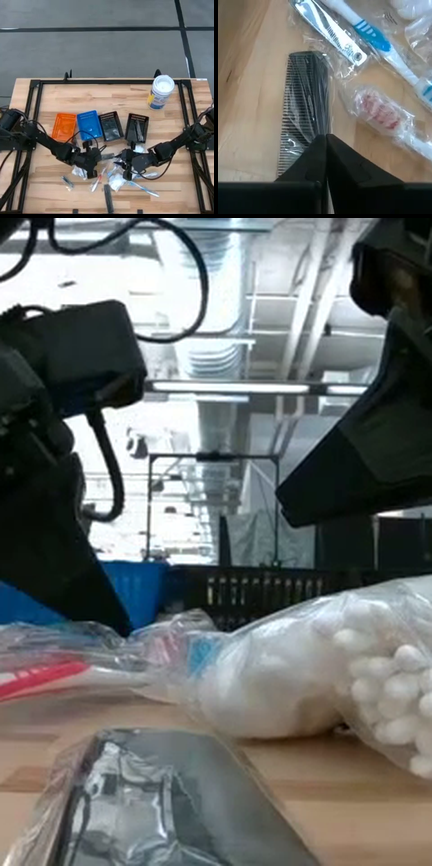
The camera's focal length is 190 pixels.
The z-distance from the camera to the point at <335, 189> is 0.082 m.
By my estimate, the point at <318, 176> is 0.060 m from the camera.
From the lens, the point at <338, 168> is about 0.077 m away.
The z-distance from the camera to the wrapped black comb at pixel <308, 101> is 0.135 m.
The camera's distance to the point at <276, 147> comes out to 0.126 m.
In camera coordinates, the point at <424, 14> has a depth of 0.155 m.
